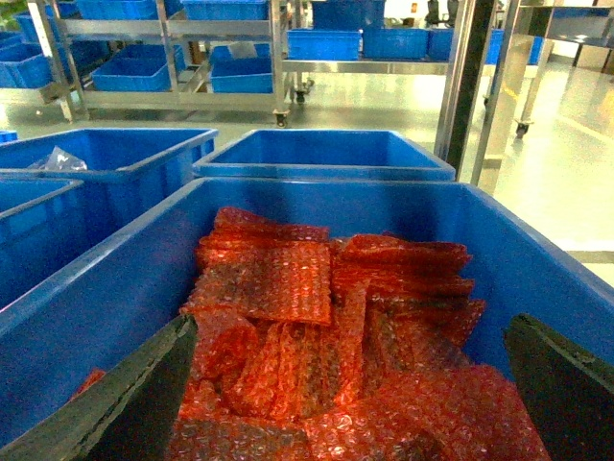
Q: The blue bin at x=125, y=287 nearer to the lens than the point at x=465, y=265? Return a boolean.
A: true
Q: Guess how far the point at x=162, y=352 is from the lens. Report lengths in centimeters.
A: 8.0 cm
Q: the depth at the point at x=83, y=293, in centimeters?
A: 24.6 cm
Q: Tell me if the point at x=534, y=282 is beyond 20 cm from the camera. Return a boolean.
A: true
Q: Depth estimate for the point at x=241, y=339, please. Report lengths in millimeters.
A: 288 mm
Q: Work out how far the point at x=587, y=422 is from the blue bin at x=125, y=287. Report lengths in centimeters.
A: 29.5 cm
